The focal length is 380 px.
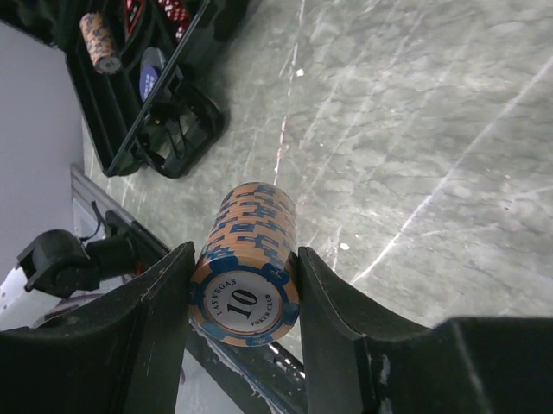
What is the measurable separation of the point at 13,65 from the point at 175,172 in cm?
43.7

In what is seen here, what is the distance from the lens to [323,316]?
85 millimetres

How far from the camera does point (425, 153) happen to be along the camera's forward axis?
242 mm

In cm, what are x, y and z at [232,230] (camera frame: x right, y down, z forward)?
(-1.7, 0.9, 14.1)

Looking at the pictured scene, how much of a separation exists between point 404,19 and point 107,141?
0.422 m

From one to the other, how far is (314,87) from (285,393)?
0.298 meters

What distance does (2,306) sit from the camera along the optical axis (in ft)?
1.517

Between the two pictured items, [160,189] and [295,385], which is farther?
[160,189]

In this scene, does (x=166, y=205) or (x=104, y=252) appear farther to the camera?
(x=104, y=252)

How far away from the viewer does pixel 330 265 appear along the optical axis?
312mm

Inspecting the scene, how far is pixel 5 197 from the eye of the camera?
690 millimetres

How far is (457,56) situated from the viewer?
218 millimetres

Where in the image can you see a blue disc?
(149,78)

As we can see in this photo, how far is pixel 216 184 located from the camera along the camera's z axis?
408mm

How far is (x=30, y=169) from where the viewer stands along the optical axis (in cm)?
70.3

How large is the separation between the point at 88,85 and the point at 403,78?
1.539ft

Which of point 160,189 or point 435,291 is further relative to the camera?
point 160,189

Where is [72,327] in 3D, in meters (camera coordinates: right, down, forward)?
(-0.036, 0.021, 0.065)
